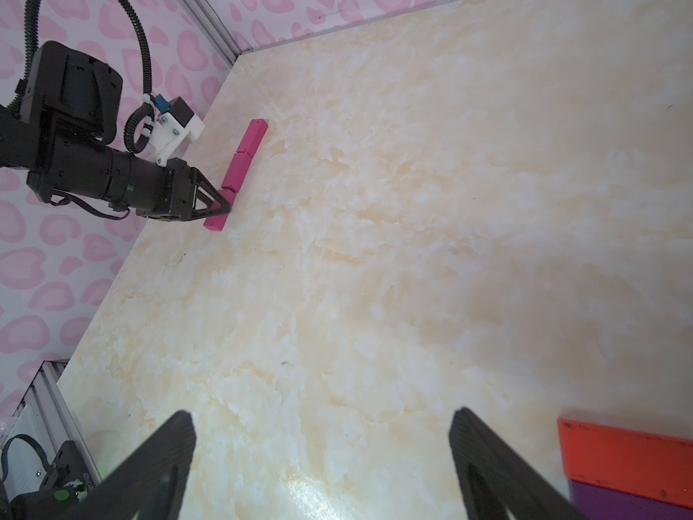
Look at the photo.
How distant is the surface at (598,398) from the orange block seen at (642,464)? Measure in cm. 3.5
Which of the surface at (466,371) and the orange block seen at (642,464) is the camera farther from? surface at (466,371)
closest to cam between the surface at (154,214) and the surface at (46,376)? surface at (154,214)
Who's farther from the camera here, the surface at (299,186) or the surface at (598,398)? surface at (299,186)
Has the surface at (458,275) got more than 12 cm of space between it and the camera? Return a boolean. True
